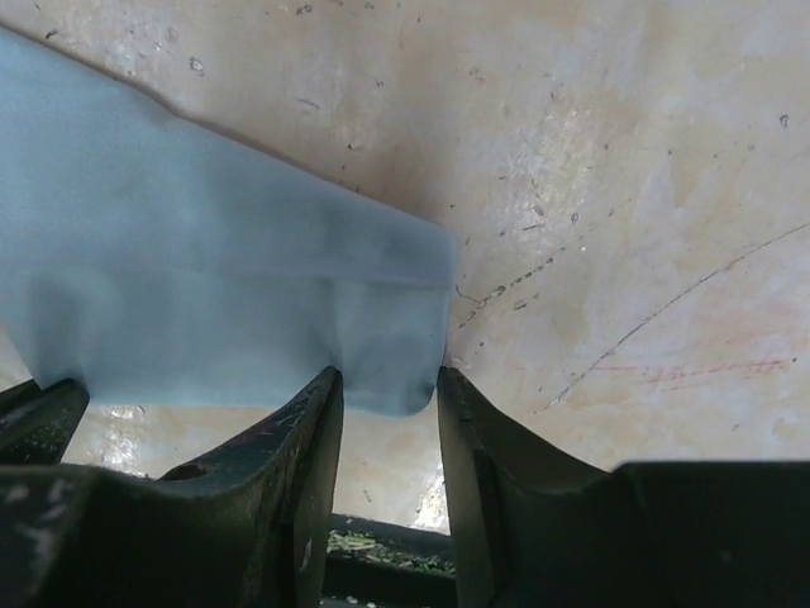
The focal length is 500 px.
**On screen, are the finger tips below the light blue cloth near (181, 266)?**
Yes.

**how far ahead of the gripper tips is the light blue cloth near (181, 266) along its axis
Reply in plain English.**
In the pointing direction, the distance still to close between the jaws and the light blue cloth is 1.5 cm.

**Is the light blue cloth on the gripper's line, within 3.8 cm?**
No.

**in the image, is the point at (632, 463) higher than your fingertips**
No.

